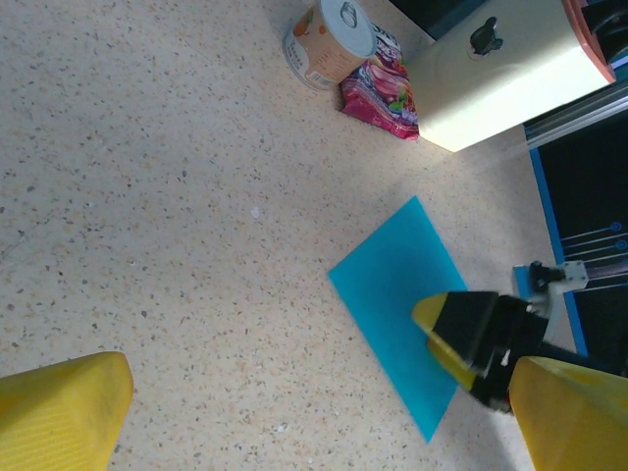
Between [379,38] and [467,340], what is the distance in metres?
0.374

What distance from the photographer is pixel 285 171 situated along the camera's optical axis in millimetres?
348

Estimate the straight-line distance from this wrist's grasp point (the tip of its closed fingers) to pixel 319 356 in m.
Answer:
0.230

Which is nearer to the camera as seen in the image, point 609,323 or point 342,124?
point 342,124

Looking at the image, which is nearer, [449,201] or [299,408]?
[299,408]

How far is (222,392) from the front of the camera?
0.255 meters

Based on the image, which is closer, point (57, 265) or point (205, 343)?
point (57, 265)

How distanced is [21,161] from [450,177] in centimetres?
49.5

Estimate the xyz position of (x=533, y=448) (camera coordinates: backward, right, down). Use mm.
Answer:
(-86, 50, 48)

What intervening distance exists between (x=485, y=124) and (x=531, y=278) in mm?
247

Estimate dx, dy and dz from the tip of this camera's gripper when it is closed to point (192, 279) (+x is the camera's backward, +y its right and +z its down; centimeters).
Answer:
(-17.1, -8.5, -0.4)

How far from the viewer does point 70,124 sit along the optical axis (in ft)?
0.796

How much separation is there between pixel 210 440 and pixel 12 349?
124 millimetres

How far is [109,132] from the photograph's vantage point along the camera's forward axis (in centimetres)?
25.7

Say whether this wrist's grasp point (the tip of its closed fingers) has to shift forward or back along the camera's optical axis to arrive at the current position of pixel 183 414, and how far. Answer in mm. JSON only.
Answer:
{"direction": "forward", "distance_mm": 143}

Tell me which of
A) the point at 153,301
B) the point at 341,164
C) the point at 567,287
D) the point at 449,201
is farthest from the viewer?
the point at 449,201

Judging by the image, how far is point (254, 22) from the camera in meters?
0.380

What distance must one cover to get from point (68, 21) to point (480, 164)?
57.6 centimetres

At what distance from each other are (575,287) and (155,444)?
1.128 feet

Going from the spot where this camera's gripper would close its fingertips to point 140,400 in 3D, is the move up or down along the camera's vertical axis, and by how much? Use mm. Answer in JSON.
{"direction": "down", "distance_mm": 64}

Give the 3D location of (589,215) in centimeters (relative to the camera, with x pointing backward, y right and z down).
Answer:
(-77.6, 56.5, -4.0)

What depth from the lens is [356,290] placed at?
0.362 metres

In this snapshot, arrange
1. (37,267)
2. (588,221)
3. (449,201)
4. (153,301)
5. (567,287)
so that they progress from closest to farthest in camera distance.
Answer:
(37,267) < (153,301) < (567,287) < (449,201) < (588,221)

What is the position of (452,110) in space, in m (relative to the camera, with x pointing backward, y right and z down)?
(-0.478, 0.175, -0.157)

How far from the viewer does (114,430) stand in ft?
0.289

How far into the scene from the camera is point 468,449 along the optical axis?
399 mm

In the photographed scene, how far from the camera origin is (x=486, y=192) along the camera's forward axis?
0.609m
